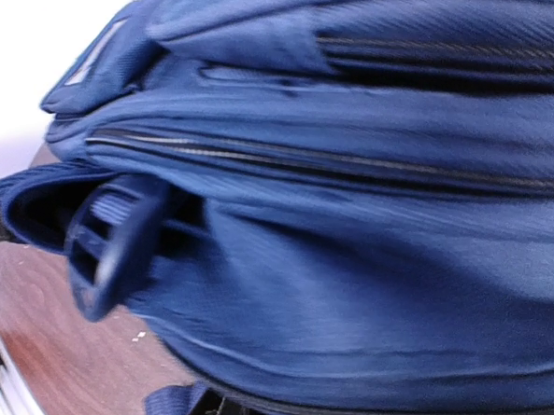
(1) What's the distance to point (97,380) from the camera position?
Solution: I'd say 18.8 cm.
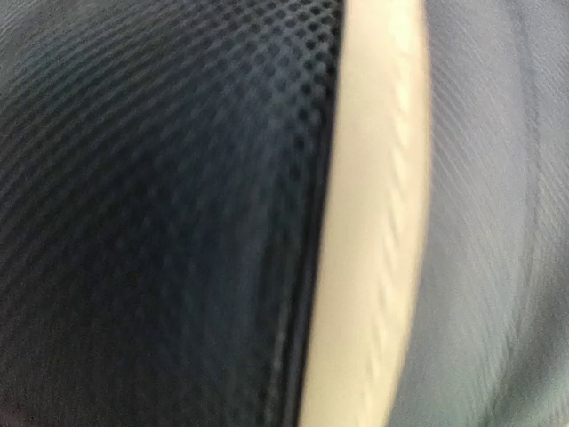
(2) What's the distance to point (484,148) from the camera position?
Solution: I'd say 5.5 cm.
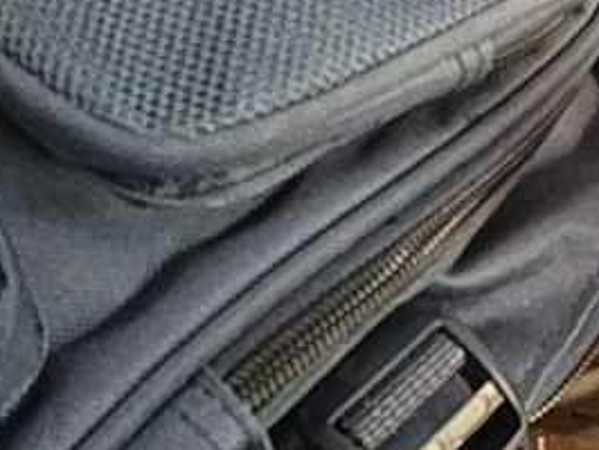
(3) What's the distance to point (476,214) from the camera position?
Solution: I'd say 13.8 cm.
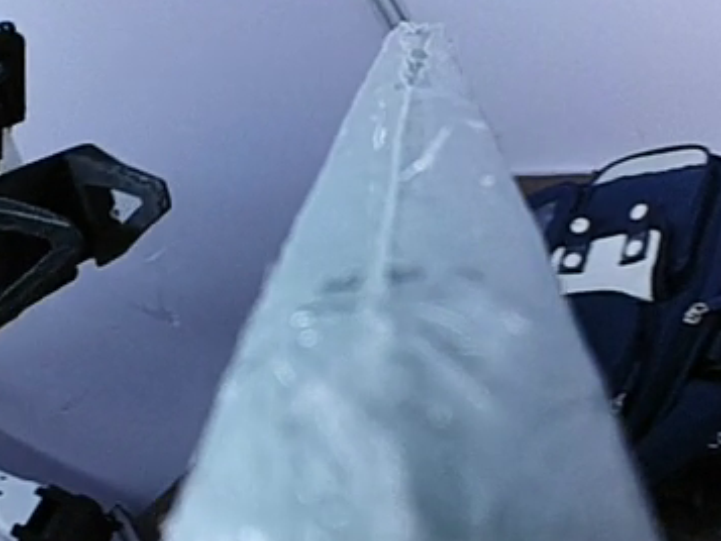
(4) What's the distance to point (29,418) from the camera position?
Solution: I'd say 73.1 cm.
